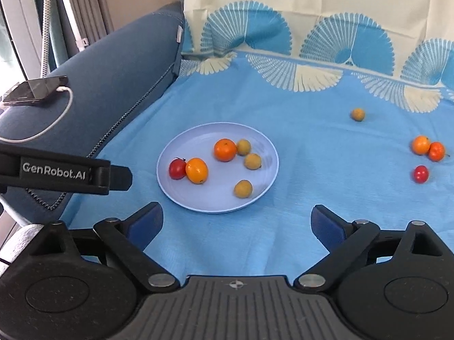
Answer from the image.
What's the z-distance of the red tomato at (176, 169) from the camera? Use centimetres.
Depth: 39.2 centimetres.

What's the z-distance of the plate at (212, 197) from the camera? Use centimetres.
Depth: 37.3 centimetres.

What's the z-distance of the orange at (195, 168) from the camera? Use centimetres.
Depth: 38.2 centimetres.

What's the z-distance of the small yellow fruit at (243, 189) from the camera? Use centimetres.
Depth: 36.0 centimetres.

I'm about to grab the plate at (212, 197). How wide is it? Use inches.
roughly 7.6 inches

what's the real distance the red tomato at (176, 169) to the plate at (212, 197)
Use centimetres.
Close to 7.3 centimetres.

